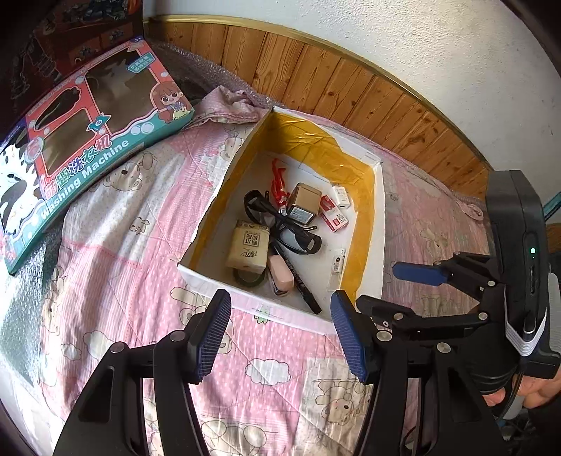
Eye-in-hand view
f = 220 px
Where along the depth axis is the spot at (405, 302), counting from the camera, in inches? 15.3 inches
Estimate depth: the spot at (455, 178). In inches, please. 23.2 inches
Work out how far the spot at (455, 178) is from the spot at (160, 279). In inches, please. 37.0 inches
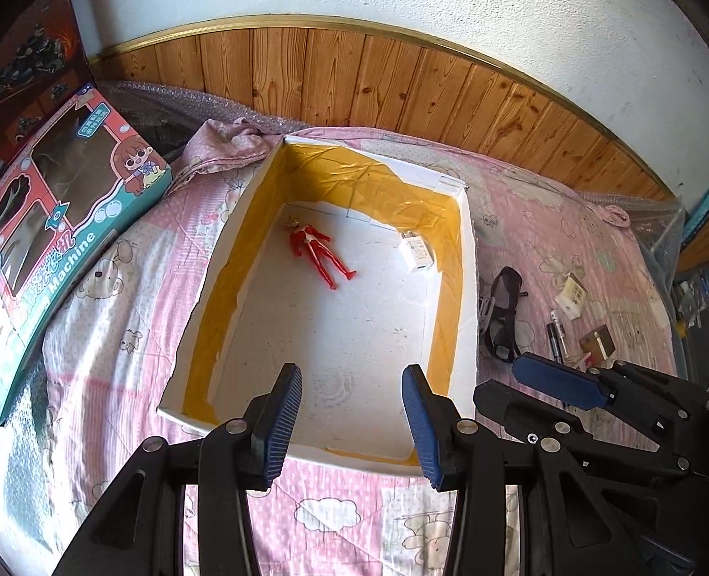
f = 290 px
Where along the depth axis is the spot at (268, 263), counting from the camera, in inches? 13.8 inches
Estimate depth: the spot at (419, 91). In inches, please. 16.6 inches
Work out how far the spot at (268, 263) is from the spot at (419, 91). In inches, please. 15.7 inches
